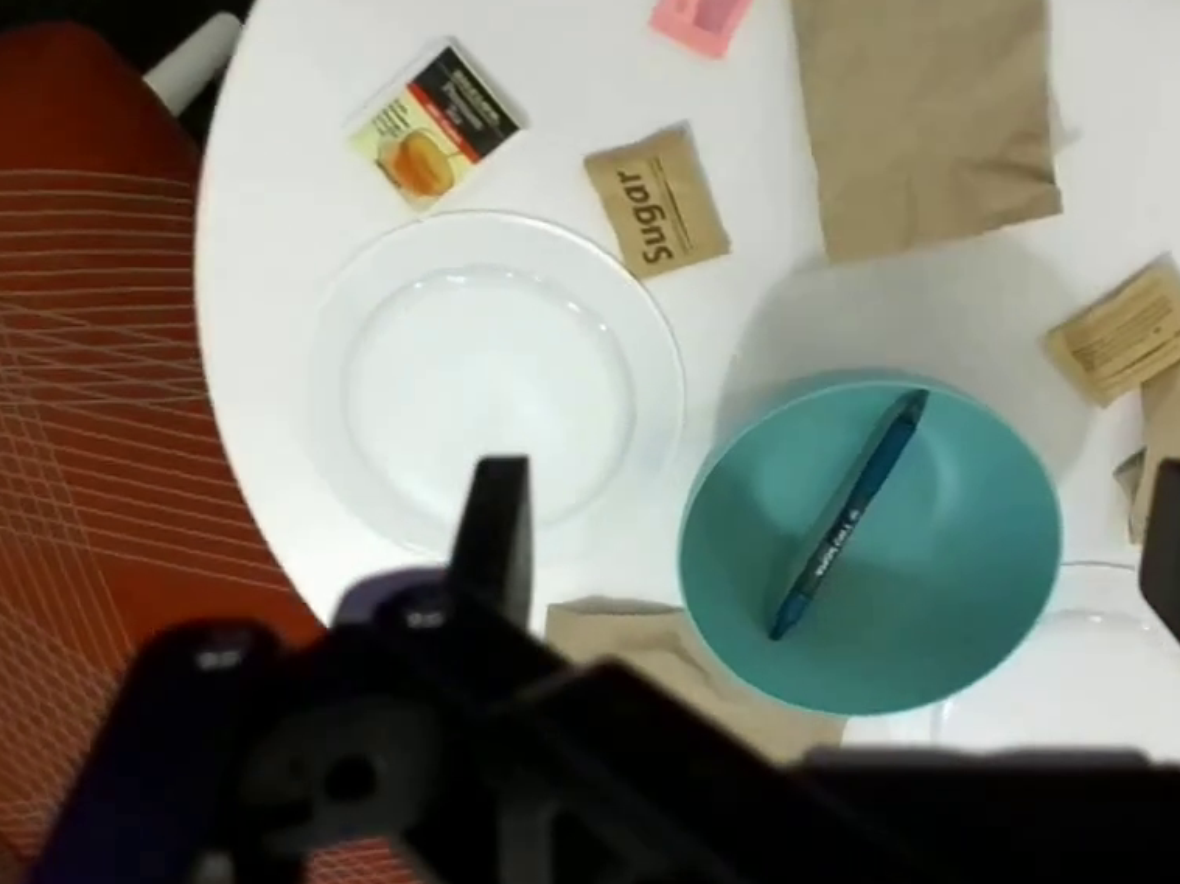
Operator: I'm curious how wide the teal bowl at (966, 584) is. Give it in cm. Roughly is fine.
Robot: 17 centimeters.
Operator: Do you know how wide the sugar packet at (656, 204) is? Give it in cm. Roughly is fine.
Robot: 5 centimeters.
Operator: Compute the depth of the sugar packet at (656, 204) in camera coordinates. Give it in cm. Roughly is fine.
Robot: 51 centimeters.
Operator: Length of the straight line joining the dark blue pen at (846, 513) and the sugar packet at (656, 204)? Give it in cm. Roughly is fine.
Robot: 17 centimeters.
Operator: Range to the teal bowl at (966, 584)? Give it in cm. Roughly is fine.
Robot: 54 centimeters.
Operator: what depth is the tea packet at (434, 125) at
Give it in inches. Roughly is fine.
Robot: 20 inches.
